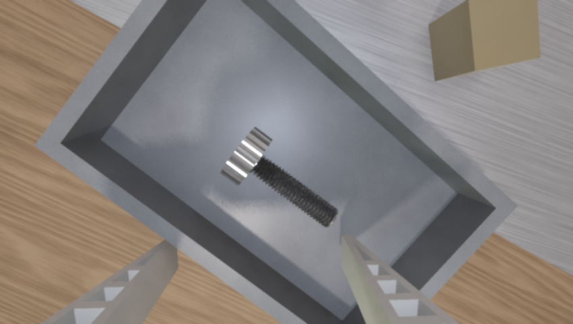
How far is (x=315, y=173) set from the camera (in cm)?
15.2

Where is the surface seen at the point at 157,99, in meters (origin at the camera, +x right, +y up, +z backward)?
(-0.068, 0.033, -0.143)

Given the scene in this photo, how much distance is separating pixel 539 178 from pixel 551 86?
0.177 feet

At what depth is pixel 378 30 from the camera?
0.481 feet

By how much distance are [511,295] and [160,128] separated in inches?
9.33

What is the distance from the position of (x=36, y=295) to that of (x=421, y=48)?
0.262m

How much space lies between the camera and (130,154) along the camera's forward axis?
0.146 m

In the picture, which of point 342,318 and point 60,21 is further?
point 342,318

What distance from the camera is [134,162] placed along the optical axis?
14.7cm

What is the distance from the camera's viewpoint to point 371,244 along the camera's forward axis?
160 millimetres

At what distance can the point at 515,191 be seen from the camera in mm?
163

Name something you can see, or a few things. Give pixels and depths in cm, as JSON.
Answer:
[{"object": "bolt", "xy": [276, 177], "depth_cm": 13.3}, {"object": "cube", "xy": [484, 37], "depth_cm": 12.0}, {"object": "tray", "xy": [321, 131], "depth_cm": 14.9}]

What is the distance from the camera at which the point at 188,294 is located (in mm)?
162

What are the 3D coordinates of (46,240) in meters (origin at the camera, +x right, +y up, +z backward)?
(-0.136, -0.045, -0.153)

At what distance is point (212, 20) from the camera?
0.139m

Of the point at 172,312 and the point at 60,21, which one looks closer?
the point at 60,21

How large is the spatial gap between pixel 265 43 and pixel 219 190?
0.083 meters
